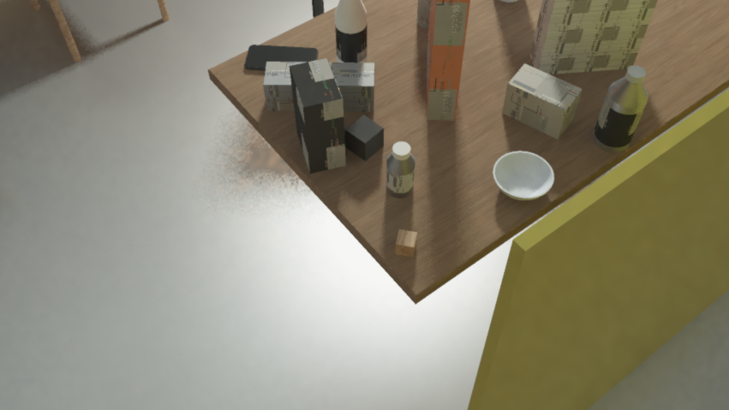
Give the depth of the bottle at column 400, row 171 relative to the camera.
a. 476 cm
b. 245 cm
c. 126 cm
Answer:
c
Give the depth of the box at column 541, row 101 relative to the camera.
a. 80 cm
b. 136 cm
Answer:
b
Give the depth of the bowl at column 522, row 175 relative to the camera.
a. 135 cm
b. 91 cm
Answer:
a
